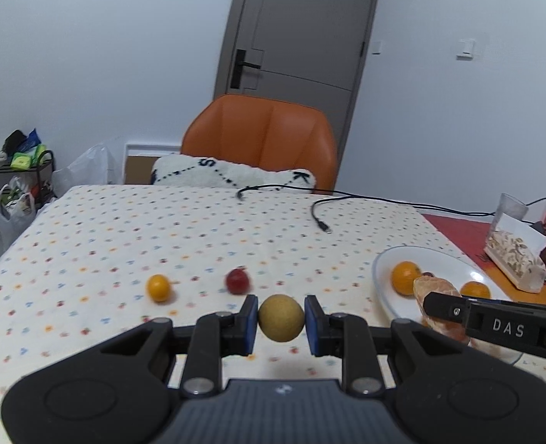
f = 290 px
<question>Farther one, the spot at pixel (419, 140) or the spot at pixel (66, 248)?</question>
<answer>The spot at pixel (419, 140)</answer>
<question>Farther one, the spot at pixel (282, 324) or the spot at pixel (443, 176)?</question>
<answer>The spot at pixel (443, 176)</answer>
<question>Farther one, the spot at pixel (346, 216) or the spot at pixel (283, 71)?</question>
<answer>The spot at pixel (283, 71)</answer>
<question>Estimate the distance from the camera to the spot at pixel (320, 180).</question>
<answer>Approx. 823 millimeters</answer>
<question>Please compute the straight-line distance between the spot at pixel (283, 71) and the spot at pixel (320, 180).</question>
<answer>Approx. 1054 millimeters</answer>
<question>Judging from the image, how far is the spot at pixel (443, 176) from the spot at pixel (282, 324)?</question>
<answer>Approx. 1180 millimeters</answer>
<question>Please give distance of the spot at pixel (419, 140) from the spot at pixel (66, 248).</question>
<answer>Approx. 1364 millimeters</answer>
